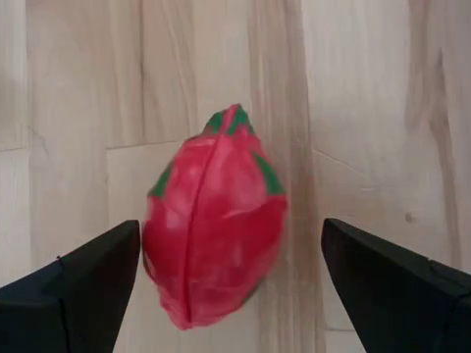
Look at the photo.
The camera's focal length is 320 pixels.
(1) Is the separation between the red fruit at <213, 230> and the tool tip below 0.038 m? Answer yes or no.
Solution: Yes
